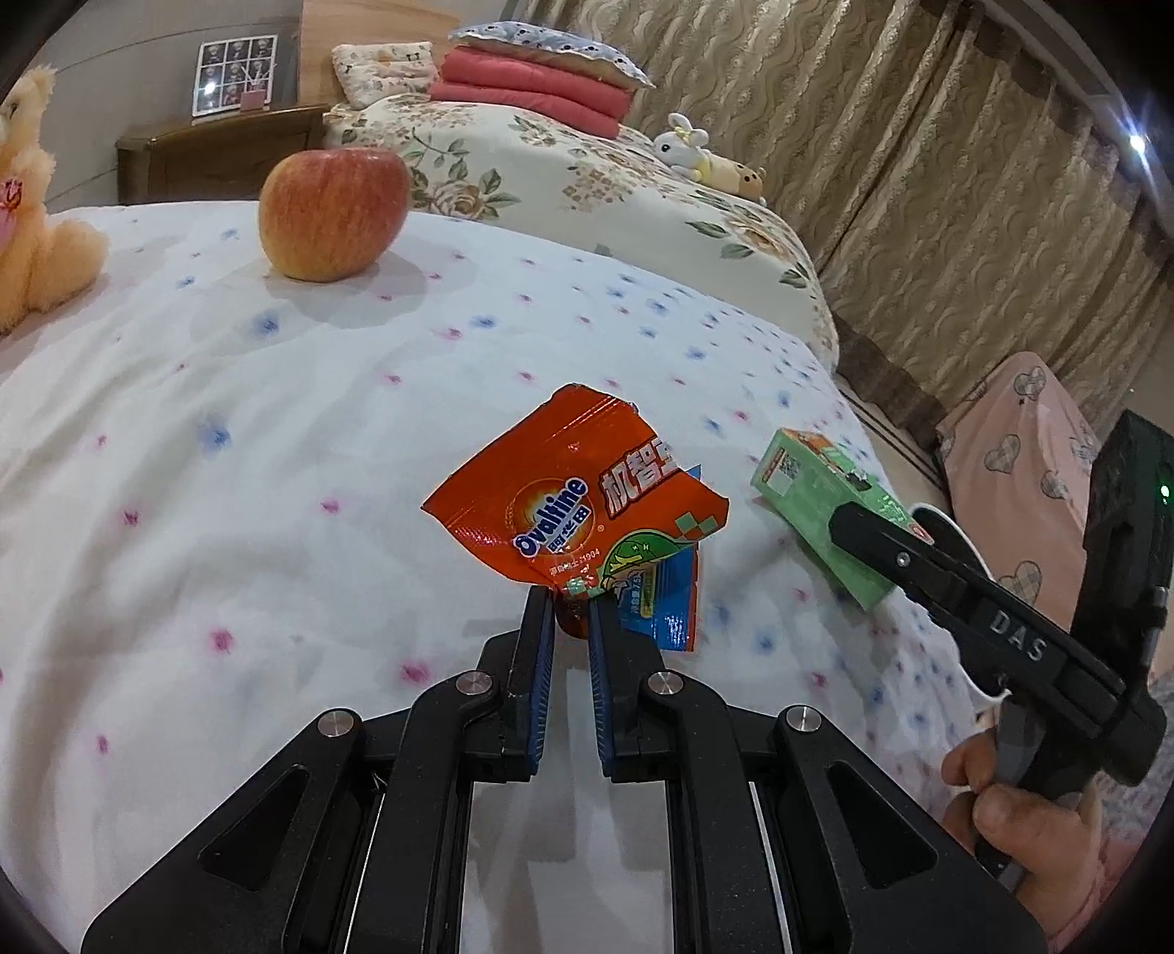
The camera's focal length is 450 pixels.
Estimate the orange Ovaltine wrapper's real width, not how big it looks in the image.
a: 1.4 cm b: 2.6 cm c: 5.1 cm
c
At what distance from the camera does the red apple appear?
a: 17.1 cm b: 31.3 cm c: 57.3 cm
a
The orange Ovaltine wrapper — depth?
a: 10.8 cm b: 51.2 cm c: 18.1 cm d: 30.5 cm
a
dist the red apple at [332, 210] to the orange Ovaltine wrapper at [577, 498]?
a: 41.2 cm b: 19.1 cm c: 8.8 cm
b
